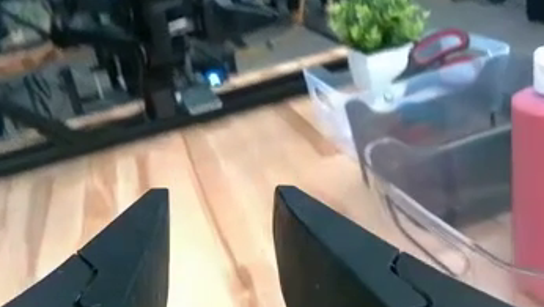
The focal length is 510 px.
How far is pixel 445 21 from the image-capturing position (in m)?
3.981

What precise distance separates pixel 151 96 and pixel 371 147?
1.456 ft

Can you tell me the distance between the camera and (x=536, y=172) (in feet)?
1.094

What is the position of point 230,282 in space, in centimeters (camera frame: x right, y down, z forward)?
(-3.7, 10.9, 44.1)

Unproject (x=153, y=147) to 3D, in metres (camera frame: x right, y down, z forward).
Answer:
(-0.172, -0.009, 0.725)

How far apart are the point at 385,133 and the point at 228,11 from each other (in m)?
0.215

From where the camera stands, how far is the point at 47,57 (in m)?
1.653

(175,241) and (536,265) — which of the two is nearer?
(536,265)

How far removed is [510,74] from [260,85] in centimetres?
37.0

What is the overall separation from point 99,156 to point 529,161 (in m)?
0.564

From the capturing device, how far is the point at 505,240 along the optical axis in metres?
0.443

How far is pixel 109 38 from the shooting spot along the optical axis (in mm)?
735

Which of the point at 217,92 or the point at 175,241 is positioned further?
the point at 217,92

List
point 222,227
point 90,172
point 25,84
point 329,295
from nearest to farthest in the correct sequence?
point 329,295, point 222,227, point 90,172, point 25,84

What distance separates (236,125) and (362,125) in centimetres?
25.1

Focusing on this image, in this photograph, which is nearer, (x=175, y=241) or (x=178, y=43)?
(x=175, y=241)

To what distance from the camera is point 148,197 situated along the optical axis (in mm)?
98

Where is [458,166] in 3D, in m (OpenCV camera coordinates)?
(0.142, 0.009, 0.428)

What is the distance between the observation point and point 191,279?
1.481 feet

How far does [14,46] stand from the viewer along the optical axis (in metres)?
1.776

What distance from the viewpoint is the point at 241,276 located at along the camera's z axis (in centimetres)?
44.5

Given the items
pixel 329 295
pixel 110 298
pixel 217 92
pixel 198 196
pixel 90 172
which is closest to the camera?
pixel 110 298

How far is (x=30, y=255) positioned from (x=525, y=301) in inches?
17.51
